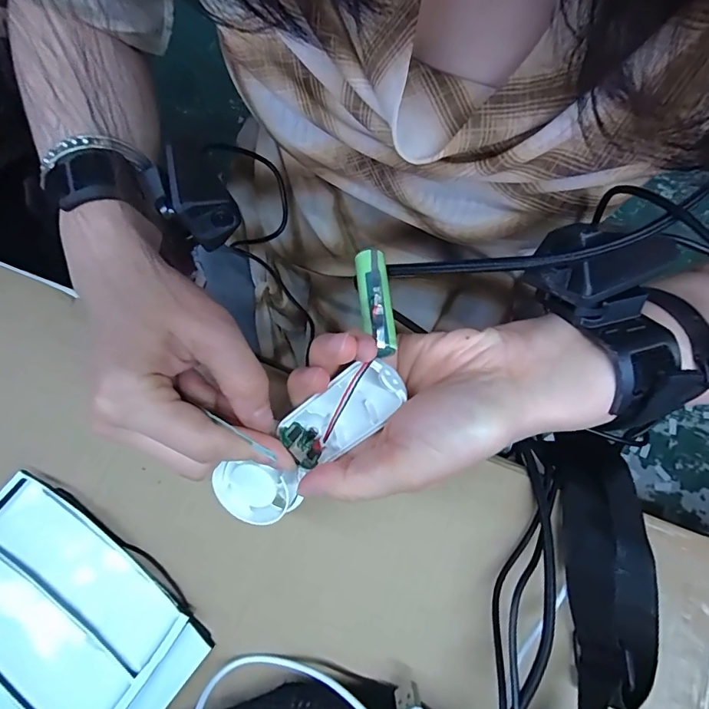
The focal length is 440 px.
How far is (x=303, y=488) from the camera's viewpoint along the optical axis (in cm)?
19.3

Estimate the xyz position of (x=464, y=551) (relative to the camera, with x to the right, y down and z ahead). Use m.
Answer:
(0.064, 0.114, 0.256)

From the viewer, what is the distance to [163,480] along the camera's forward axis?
26.8 centimetres

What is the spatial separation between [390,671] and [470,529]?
0.086 m

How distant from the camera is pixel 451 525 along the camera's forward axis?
26.2cm

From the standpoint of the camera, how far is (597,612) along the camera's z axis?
0.222 m

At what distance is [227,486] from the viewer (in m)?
0.222

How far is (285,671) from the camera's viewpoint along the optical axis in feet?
0.776

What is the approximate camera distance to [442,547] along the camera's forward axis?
0.259m

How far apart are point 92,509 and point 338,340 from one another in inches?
7.68

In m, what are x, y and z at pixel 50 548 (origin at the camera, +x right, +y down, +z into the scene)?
(-0.171, 0.109, 0.249)

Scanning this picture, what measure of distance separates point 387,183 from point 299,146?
5.9 cm

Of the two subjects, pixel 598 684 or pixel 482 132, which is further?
pixel 598 684

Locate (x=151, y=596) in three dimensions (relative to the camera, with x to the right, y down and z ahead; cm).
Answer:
(-10.9, 13.0, 23.8)

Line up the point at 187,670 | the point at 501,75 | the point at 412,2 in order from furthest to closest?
the point at 187,670 > the point at 501,75 > the point at 412,2

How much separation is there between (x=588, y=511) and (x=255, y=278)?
1.125ft

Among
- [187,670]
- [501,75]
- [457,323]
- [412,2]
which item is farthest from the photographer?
[457,323]

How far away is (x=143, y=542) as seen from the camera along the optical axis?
0.255 meters

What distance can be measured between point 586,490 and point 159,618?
0.245 metres

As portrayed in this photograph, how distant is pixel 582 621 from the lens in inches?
8.98

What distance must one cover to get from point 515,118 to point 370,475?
15.1cm

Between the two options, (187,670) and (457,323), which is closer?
(187,670)

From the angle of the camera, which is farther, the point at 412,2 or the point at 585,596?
the point at 585,596
